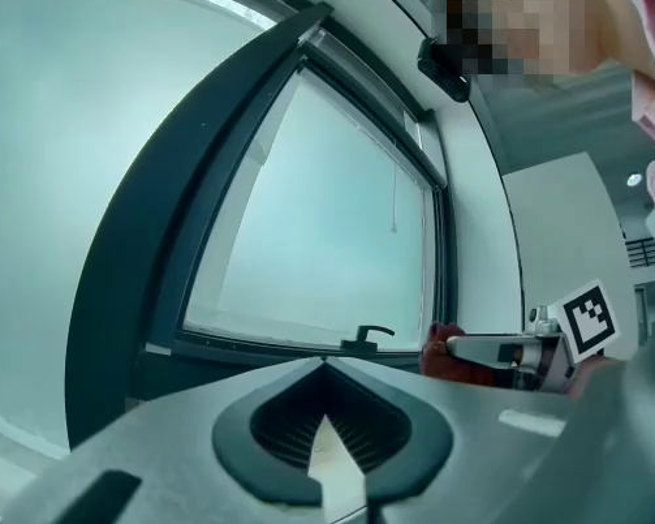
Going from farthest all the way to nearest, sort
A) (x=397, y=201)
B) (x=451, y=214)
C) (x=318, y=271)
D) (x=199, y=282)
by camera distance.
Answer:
(x=451, y=214), (x=397, y=201), (x=318, y=271), (x=199, y=282)

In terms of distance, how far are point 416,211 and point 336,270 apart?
0.550m

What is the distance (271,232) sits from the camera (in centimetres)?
39.1

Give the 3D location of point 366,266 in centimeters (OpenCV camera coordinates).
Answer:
(11.2, 1.3, 55.9)

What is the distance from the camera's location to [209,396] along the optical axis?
0.205 feet

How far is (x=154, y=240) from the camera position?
0.575 ft

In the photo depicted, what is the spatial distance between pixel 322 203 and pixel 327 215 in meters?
0.032

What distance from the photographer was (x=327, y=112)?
0.551 m

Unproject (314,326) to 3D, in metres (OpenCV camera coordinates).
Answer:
(-0.028, 0.144, 0.425)

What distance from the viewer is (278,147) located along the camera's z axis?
1.388 ft

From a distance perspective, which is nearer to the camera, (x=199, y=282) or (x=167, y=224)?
(x=167, y=224)

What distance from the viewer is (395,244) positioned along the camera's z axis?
2.202ft

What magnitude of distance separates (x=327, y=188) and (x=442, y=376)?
471 millimetres

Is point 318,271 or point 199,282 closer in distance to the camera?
point 199,282

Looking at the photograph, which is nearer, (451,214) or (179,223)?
(179,223)

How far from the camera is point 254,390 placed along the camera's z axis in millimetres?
71

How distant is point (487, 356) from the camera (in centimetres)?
16.5

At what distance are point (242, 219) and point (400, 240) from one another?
548 mm

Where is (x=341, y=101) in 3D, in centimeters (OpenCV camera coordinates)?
(5.1, -52.9, 54.4)

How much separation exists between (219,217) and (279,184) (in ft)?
0.513

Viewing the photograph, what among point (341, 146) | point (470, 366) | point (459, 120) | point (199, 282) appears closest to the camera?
point (470, 366)

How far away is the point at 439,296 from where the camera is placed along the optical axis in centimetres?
71.7

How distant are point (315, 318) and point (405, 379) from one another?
36.5 cm
